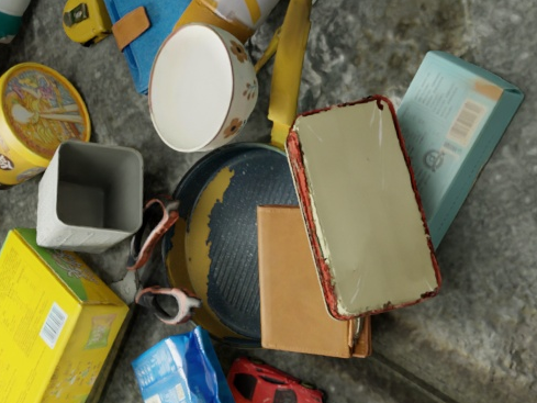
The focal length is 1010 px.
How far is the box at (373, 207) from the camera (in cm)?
80.2
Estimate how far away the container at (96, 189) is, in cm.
104.7
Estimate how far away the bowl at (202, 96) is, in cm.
90.4
